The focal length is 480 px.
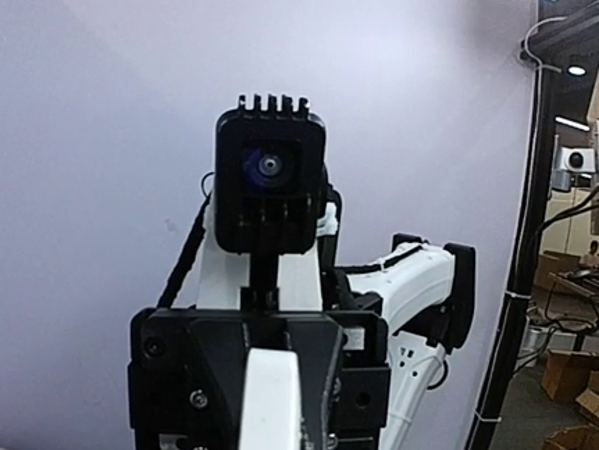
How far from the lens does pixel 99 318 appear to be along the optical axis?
0.661m

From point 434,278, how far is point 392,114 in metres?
0.285

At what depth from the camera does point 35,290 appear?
0.655 metres

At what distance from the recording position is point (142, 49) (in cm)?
62.7

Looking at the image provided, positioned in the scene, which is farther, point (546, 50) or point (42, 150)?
point (42, 150)

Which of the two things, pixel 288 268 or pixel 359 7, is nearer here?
pixel 288 268

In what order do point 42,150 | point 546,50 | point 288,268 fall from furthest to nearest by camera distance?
point 42,150 > point 546,50 > point 288,268

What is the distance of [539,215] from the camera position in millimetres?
646

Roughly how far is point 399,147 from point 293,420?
1.964 ft

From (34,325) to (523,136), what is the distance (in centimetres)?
80.1

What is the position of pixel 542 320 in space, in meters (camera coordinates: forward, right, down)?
(0.699, 0.398, 0.149)

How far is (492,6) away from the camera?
62.8 cm

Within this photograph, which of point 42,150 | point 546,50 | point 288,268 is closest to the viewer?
point 288,268

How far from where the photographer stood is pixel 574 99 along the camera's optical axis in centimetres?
62.8

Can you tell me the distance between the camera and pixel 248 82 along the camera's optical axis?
0.634m

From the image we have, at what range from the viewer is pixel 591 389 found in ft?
9.690

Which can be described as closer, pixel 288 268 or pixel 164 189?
pixel 288 268

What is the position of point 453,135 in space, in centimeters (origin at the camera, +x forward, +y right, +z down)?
(64.5, 21.8, -12.8)

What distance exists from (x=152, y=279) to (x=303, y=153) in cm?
55.3

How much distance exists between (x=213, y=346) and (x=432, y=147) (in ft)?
1.851

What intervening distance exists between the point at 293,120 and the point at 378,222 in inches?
20.29

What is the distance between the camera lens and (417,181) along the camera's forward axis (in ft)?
2.132

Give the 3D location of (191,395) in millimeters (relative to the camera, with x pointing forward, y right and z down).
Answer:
(151, -37, 57)
